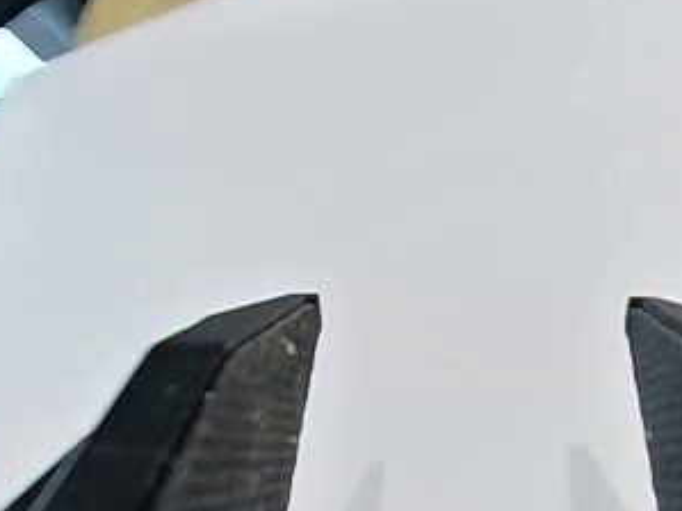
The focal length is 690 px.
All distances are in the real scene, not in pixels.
<question>Pixel (x=559, y=455) is how far from pixel (x=315, y=311)?</question>
<answer>91 millimetres</answer>
<question>Say whether pixel (x=559, y=455) sits closer to the lens than pixel (x=315, y=311) does. Reply YES or NO.</question>
<answer>NO</answer>
<question>Which is farther away in this picture, pixel (x=293, y=347) or pixel (x=566, y=448)?</question>
<answer>pixel (x=566, y=448)</answer>
<question>Estimate depth: pixel (x=457, y=484).</question>
<answer>170 millimetres</answer>
<question>distance camera pixel (x=658, y=309)</question>
<answer>84 millimetres</answer>
<question>What's the distance from my viewpoint to pixel (x=277, y=368)?</question>
<answer>88 millimetres</answer>
<question>Give the 3D distance separating pixel (x=457, y=484) and pixel (x=566, y=448).</question>
<answer>30 millimetres</answer>
